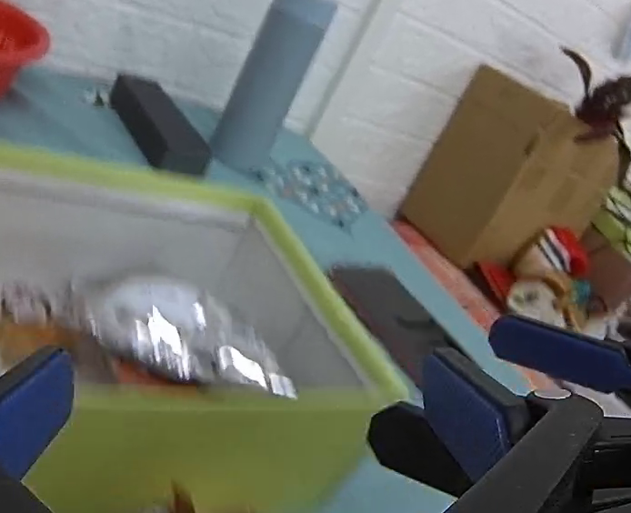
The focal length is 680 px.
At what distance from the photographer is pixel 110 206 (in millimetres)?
350

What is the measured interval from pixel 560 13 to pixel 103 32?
26.76 inches

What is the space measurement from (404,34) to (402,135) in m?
0.159

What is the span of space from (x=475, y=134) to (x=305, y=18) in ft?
1.333

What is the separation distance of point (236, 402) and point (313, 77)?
638mm

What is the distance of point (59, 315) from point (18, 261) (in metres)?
0.046

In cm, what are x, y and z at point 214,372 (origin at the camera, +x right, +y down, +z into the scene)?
(-4.2, 4.9, 28.1)

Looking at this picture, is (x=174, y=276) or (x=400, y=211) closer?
(x=174, y=276)

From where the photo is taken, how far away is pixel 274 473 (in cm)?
27.7

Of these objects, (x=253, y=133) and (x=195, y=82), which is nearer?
(x=253, y=133)

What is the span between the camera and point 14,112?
0.532 metres

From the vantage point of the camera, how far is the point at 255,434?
9.90 inches

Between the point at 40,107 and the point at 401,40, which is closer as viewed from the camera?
the point at 40,107

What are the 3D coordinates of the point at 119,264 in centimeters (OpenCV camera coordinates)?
(-11.0, 0.5, 37.4)

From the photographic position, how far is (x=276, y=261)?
37.4 centimetres

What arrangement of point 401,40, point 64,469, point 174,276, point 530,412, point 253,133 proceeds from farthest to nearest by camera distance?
1. point 401,40
2. point 253,133
3. point 174,276
4. point 64,469
5. point 530,412

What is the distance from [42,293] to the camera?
0.328m

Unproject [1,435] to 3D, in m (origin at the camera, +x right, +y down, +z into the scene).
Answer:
(-0.050, 0.030, 0.100)

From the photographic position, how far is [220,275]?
414mm

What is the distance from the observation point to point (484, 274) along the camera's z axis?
92.1 cm

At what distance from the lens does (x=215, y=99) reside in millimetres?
769

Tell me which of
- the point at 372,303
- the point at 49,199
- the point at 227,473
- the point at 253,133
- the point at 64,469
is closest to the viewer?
the point at 64,469

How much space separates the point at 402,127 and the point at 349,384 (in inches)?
26.62
